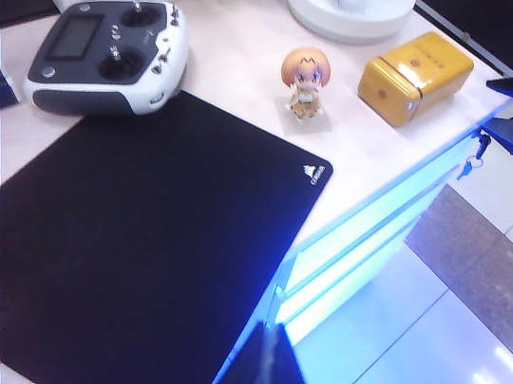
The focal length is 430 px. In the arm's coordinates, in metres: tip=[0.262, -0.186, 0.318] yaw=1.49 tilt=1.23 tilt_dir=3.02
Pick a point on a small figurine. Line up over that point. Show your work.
Small figurine: at (306, 83)
Spot straight below the gripper: below the picture
Offset right in the picture ≈ 0.022 m
Offset up in the picture ≈ 0.347 m
Picture right, in the arm's axes = (cos(yaw), sin(yaw)) = (cos(1.49), sin(1.49)) = (0.081, 0.997)
Picture up, in the arm's axes = (-sin(yaw), cos(yaw)) = (-0.997, 0.081)
Move = offset right · picture right + offset up · picture up = 0.022 · (0.081, 0.997) + 0.347 · (-0.997, 0.081) = (-0.344, 0.050) m
Goal = tip + move = (0.262, -0.186) + (-0.344, 0.050) = (-0.082, -0.136) m
Length of the move = √((-0.344)² + 0.050²) = 0.348 m
Lined up already (within 0.02 m)? 0.348 ≥ 0.02, so no
